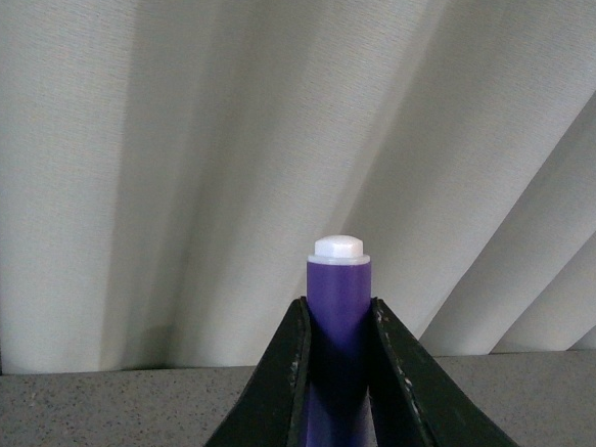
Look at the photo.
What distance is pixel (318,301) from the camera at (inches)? That's 4 in.
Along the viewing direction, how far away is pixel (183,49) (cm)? Around 23 cm.
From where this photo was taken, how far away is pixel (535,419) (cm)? Roughly 45 cm.
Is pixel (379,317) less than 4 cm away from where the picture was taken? Nope
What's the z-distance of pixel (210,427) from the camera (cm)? The depth is 32 cm.
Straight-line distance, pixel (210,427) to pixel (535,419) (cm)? Straight line: 37 cm.
